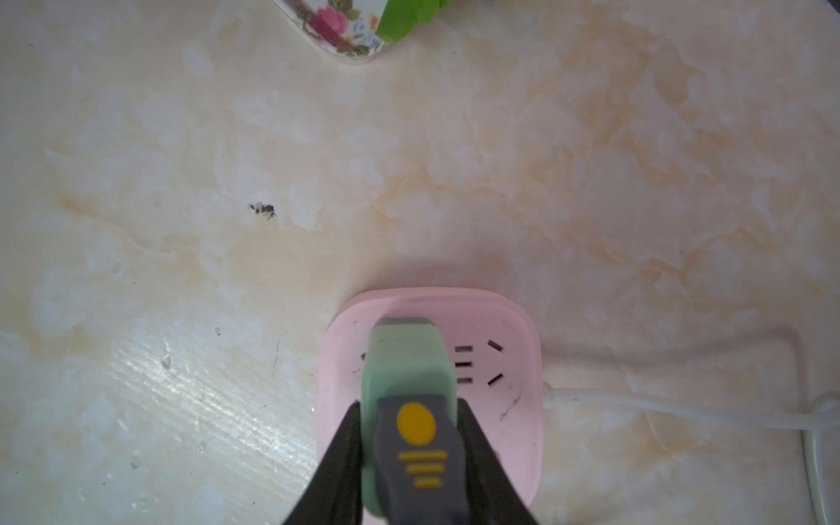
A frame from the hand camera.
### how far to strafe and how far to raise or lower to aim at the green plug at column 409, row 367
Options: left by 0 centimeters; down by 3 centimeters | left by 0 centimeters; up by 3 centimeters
left by 0 centimeters; up by 3 centimeters

